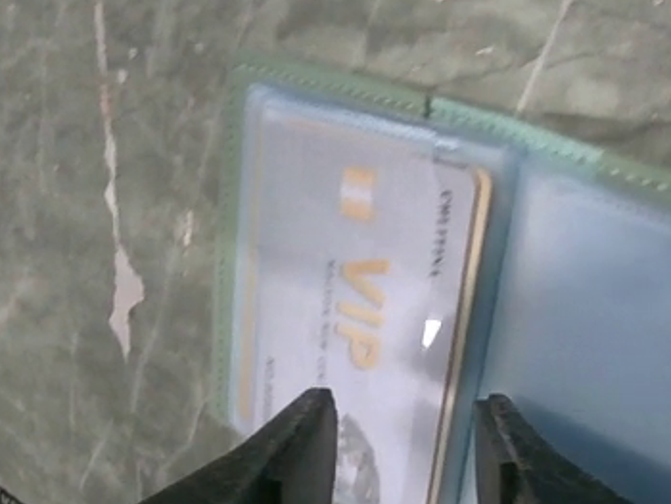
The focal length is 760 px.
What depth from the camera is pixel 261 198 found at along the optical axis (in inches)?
7.19

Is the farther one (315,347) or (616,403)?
(315,347)

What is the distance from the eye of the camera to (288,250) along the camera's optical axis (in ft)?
0.588

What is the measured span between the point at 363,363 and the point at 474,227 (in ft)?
0.145

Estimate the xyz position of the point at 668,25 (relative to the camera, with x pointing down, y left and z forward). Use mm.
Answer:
(-38, -56, 123)

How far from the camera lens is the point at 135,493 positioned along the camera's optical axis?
27.9 centimetres

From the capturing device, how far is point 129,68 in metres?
0.226

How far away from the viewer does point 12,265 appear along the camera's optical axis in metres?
0.302

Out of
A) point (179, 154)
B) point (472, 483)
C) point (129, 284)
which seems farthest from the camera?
point (129, 284)

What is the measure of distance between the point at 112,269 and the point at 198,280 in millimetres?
44

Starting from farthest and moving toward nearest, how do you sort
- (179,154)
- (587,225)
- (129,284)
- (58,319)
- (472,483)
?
(58,319) → (129,284) → (179,154) → (472,483) → (587,225)

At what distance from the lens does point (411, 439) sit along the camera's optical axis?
166 mm

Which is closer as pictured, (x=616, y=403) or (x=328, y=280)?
(x=616, y=403)

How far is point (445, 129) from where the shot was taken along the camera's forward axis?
154 millimetres

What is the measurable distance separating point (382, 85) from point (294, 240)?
0.040 metres

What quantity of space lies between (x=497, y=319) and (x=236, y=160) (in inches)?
3.22

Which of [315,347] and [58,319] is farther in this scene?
[58,319]

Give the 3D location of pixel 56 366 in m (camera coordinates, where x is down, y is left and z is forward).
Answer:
(0.044, 0.105, 0.297)

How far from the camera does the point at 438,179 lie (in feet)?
0.490

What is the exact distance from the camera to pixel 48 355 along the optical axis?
30.0 centimetres

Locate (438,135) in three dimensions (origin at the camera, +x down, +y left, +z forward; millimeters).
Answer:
(-23, -21, 153)

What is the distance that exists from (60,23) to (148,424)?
0.425ft

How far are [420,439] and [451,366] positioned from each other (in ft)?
0.066
